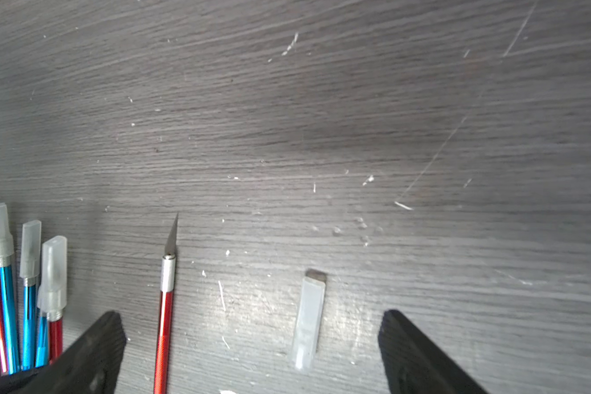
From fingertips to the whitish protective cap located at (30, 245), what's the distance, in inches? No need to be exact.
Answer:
~9 inches
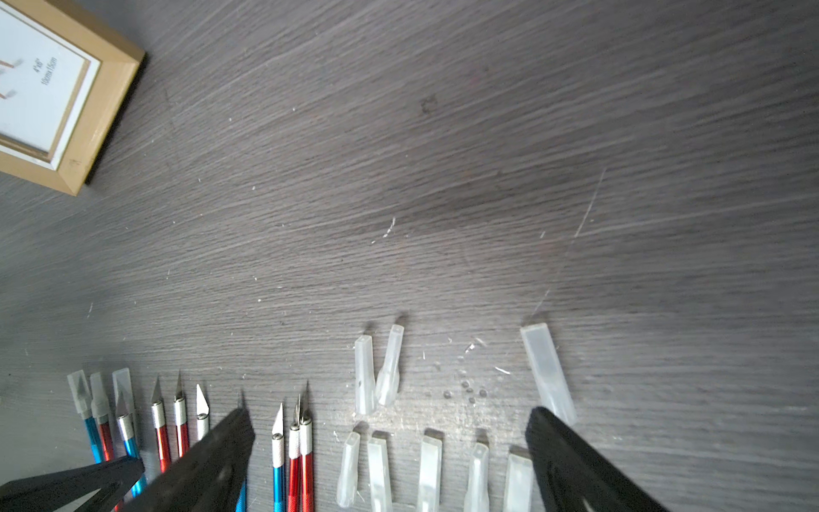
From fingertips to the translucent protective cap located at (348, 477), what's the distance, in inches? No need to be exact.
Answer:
~5 inches
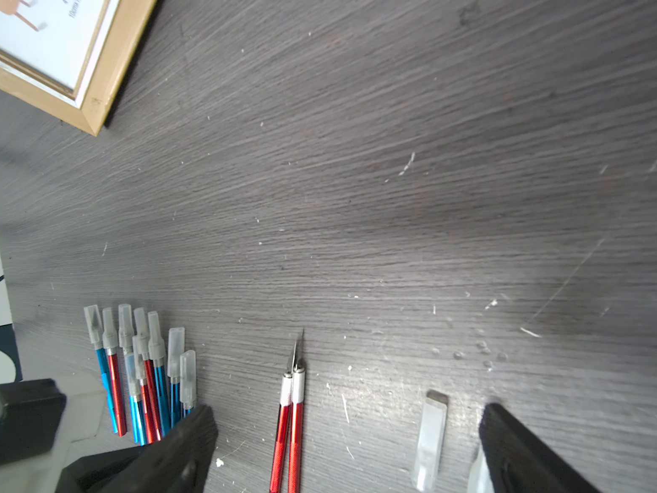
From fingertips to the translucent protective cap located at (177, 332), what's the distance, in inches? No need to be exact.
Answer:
~9 inches
